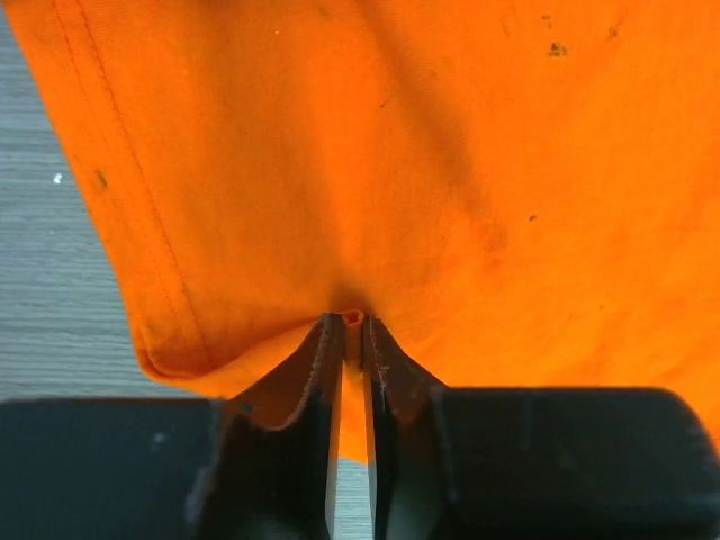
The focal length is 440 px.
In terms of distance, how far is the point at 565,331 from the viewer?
153 millimetres

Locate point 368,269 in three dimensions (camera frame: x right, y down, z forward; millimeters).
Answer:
(2, -1, 145)

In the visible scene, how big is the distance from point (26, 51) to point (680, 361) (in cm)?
22.8

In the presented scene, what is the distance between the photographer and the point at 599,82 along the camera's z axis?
12.2 centimetres

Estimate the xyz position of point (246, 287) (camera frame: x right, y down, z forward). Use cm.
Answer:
(-3.8, 0.5, 14.8)

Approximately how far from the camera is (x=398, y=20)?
0.377 feet

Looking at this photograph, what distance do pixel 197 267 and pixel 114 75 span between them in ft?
0.19

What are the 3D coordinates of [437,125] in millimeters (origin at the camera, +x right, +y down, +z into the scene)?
(22, -42, 126)

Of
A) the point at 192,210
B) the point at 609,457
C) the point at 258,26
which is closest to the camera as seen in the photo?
the point at 609,457

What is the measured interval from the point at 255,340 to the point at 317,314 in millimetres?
24

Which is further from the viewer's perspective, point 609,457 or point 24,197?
point 24,197

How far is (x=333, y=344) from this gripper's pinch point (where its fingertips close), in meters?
0.04

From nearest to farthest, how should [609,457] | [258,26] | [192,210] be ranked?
[609,457] → [258,26] → [192,210]

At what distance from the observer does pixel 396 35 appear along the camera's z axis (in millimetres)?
116

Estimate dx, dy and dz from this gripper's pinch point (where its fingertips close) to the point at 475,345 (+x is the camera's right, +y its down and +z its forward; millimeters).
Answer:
(44, 8, 8)

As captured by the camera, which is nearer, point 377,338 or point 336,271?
point 377,338

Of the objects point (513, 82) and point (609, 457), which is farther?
point (513, 82)

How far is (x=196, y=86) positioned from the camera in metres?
0.12

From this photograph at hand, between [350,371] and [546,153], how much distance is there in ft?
0.30

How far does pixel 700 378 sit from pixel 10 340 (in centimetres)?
25.3

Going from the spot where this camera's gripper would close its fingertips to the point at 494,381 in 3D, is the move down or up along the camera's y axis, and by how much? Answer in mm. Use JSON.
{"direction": "down", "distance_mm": 23}

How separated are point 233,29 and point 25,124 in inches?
2.70

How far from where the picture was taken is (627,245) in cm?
14.2

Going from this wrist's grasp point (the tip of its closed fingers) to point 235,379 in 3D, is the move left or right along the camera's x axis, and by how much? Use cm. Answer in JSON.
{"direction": "left", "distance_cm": 4.2}

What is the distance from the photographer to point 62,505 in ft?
0.10

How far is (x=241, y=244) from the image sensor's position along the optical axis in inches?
5.58

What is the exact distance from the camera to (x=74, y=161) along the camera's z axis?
0.13m
